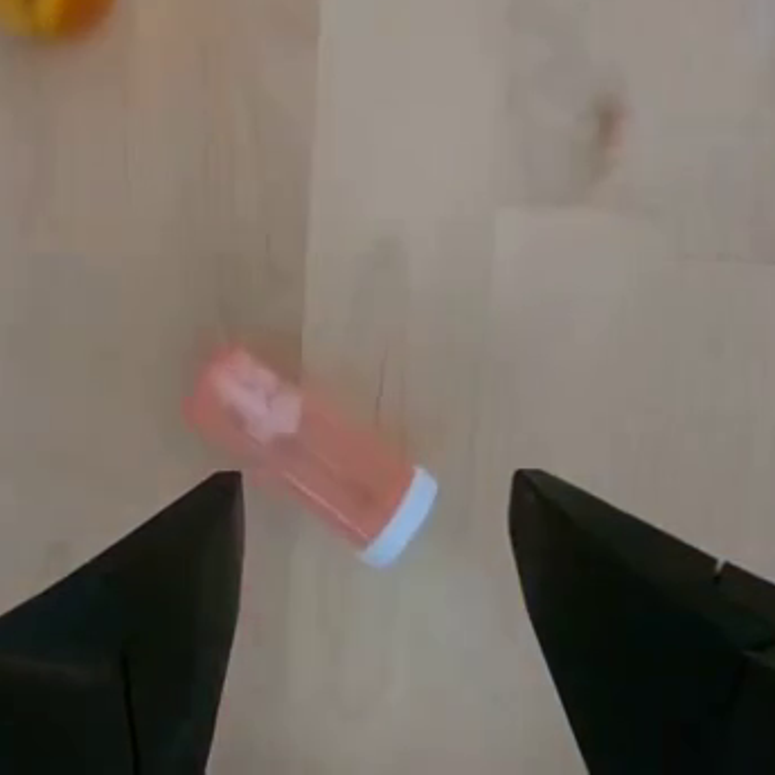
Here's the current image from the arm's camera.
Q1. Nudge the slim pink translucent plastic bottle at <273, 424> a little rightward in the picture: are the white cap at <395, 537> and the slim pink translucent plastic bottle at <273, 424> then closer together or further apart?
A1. Closer together.

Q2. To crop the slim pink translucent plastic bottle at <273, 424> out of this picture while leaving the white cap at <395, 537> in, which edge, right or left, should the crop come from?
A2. Left.

